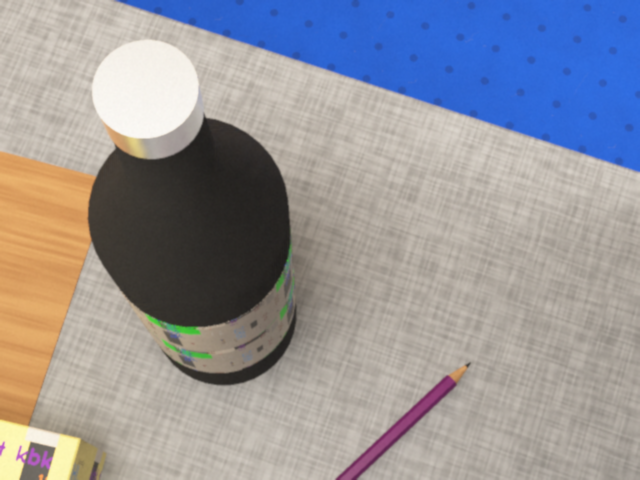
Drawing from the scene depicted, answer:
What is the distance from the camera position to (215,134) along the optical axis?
0.402 meters

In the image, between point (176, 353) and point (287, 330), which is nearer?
point (176, 353)

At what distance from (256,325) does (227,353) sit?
0.111 ft

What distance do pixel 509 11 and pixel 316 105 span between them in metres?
0.925

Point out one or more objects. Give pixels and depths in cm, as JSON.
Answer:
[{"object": "bottle", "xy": [191, 220], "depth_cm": 39.2}]

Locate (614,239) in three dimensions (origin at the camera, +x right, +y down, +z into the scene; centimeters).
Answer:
(16.0, 0.0, 63.1)

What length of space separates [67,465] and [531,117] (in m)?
1.054

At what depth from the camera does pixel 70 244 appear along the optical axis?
627 mm

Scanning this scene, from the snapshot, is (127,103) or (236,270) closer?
(127,103)

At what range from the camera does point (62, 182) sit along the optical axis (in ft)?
2.090

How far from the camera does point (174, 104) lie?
0.328 metres

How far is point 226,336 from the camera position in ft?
1.603

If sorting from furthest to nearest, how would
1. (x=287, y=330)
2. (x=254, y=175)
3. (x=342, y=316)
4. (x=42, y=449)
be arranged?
(x=342, y=316) → (x=287, y=330) → (x=42, y=449) → (x=254, y=175)

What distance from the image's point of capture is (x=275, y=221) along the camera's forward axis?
42.9 centimetres

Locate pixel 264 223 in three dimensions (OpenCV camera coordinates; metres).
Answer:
(-0.020, -0.006, 0.422)

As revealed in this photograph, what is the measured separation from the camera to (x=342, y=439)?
601 mm

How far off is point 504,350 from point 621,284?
7.4cm

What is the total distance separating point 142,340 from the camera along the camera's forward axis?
2.017 feet
